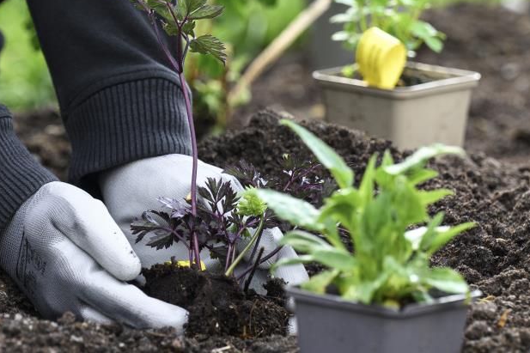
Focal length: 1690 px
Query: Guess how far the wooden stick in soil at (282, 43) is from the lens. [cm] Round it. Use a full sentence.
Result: The wooden stick in soil at (282, 43) appears at a camera distance of 166 cm.
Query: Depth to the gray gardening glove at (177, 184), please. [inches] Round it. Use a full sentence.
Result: Measured from the camera, the gray gardening glove at (177, 184) is 47 in away.
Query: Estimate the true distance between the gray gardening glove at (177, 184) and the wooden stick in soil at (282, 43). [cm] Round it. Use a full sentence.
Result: The straight-line distance between the gray gardening glove at (177, 184) and the wooden stick in soil at (282, 43) is 48 cm.
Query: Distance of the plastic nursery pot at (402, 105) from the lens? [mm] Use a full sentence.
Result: In this image, the depth of the plastic nursery pot at (402, 105) is roughly 1429 mm.
